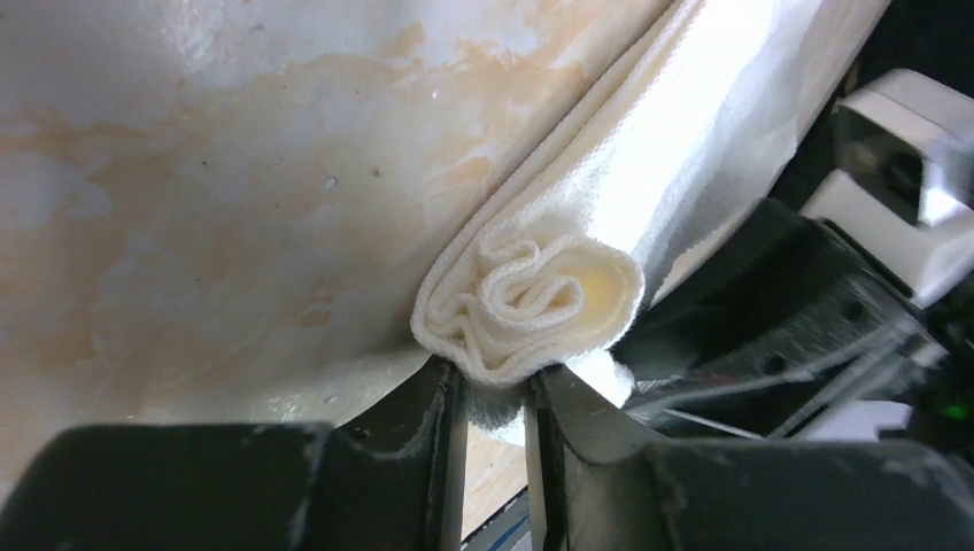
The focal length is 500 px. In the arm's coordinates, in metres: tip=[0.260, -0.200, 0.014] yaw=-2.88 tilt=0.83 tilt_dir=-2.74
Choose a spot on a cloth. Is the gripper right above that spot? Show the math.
Cloth: pixel (532, 289)
Going straight down, the gripper lands at: (472, 323)
Gap right in the picture ≈ 0.001 m
Gap up in the picture ≈ 0.028 m
Picture right, in the arm's axes = (cos(yaw), sin(yaw)) = (cos(-2.88), sin(-2.88)) = (-0.966, -0.259)
Picture up, in the arm's axes = (-sin(yaw), cos(yaw)) = (0.259, -0.966)
Move = gap right × picture right + gap up × picture up = 0.001 × (-0.966, -0.259) + 0.028 × (0.259, -0.966) = (0.006, -0.027) m
Goal = tip + move = (0.260, -0.200) + (0.006, -0.027) = (0.266, -0.227) m
Length of the move = √(0.006² + (-0.027)²) = 0.028 m
Lined up (within 0.02 m)? 0.028 ≥ 0.02, so no
